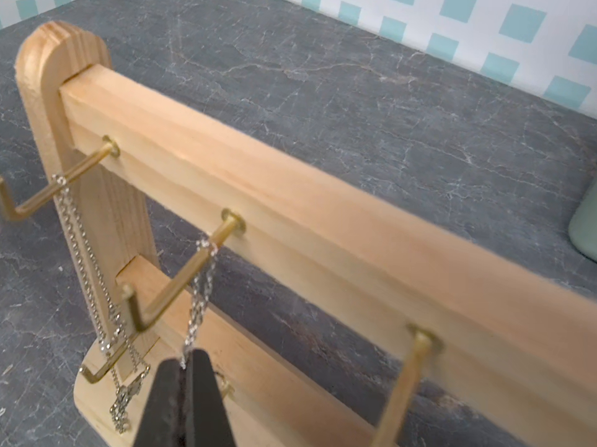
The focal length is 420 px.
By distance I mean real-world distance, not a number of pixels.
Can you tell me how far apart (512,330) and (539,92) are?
494mm

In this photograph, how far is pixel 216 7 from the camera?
53.7 centimetres

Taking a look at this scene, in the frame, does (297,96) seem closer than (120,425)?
No

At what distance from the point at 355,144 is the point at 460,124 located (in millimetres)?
104

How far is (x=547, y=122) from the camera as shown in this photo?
44.4 centimetres

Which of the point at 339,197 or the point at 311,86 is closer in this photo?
the point at 339,197

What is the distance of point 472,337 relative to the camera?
8.7 cm

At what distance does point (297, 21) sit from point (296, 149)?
0.23m

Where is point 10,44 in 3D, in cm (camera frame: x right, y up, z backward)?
(-36.0, 20.9, -43.1)

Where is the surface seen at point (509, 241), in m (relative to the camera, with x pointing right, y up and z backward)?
(0.139, -0.008, -0.349)

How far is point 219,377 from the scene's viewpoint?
0.17 metres

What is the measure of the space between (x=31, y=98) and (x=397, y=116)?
37.0 centimetres

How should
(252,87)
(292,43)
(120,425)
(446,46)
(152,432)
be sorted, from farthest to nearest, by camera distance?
(446,46)
(292,43)
(252,87)
(120,425)
(152,432)

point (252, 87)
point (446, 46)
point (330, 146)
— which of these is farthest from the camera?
point (446, 46)

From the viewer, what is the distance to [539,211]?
0.37 meters

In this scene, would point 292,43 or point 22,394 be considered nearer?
point 22,394

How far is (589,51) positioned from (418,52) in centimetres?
14.2

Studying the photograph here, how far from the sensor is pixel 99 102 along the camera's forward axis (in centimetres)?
9.9

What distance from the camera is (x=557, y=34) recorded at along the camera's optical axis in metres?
0.47

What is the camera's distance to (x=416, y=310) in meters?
0.09

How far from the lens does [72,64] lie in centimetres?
10.0

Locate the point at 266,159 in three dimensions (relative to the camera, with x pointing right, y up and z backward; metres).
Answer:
(-0.008, 0.014, -0.097)

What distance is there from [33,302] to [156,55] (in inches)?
12.05
